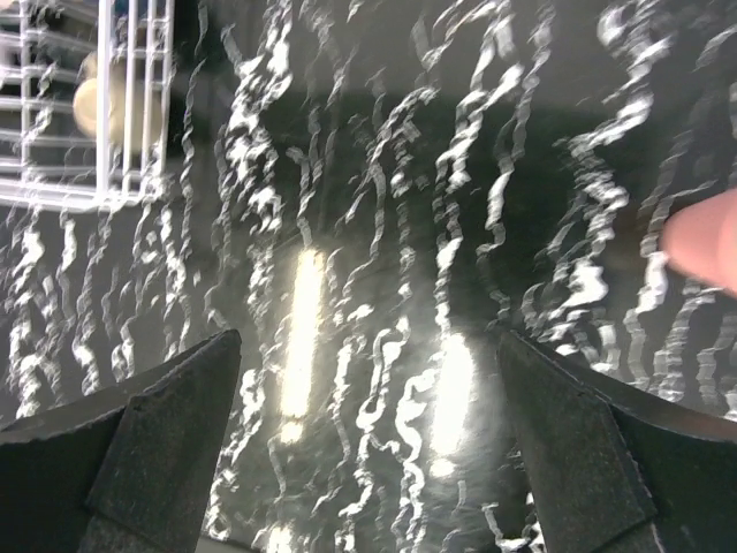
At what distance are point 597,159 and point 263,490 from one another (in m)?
0.469

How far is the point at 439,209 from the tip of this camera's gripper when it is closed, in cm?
29.0

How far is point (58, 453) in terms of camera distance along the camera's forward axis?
63 millimetres

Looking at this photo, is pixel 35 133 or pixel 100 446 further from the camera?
pixel 35 133

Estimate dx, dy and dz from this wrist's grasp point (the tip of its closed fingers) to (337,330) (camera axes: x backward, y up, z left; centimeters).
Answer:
(-30.3, -2.9, 3.3)

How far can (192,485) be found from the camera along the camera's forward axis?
0.110 metres

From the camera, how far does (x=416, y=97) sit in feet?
1.356

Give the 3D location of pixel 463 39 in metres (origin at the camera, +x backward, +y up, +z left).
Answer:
(-0.399, 0.216, -0.081)

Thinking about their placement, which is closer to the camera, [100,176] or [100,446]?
[100,446]

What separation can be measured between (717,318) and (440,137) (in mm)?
284

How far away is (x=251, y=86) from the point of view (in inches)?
17.59

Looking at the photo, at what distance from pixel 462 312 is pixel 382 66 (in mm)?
241

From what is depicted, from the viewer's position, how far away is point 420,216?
423mm

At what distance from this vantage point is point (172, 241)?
1.586 feet

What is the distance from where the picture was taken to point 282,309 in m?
0.463

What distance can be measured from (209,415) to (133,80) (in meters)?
0.403

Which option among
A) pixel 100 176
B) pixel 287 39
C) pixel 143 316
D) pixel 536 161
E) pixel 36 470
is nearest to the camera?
pixel 36 470

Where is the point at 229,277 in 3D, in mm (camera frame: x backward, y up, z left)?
(-473, 5, 150)

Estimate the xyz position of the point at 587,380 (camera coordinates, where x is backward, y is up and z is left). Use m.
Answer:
(-0.098, -0.022, -0.047)

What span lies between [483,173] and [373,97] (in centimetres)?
12.5

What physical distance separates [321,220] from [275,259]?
63 mm

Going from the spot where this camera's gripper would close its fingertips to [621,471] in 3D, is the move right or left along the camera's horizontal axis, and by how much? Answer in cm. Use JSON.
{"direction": "right", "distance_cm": 4.4}

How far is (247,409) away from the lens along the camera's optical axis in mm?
484

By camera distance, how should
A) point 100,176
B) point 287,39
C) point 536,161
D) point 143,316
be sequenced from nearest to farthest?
point 100,176 → point 536,161 → point 287,39 → point 143,316

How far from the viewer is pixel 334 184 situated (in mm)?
438

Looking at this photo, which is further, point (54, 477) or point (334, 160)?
point (334, 160)

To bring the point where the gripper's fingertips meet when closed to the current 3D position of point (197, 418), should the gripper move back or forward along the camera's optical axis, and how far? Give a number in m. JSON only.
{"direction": "back", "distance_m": 0.037}
